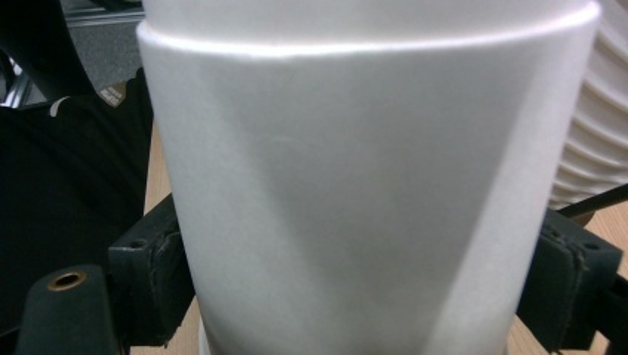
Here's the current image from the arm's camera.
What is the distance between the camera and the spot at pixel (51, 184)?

0.211 m

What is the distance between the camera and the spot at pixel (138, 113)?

0.283 m

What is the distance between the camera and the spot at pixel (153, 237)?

0.065 m

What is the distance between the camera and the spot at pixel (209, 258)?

0.057 m

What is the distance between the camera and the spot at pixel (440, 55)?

0.035 m

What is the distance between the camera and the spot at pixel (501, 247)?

0.052 m

